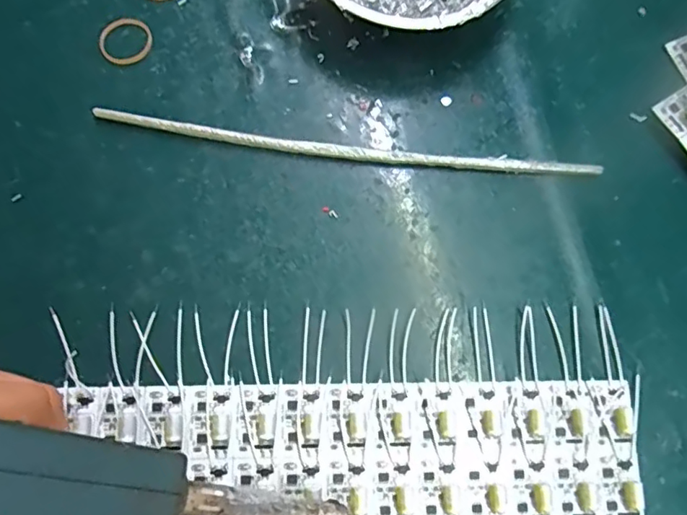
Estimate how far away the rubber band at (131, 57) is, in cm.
31.8
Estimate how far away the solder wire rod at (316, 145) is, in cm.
30.3
